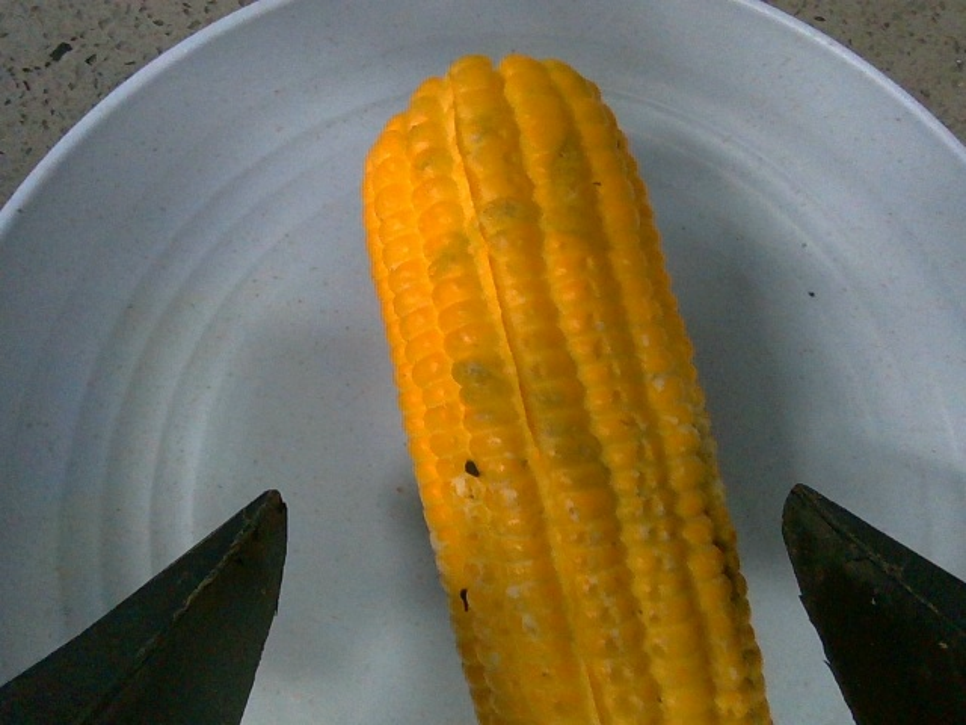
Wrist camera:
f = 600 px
If I'm the end effector, what's the offset to the corn at pixel (544, 379) from my fingertips? right by 0.1 cm, then up by 2.6 cm, then back by 0.3 cm
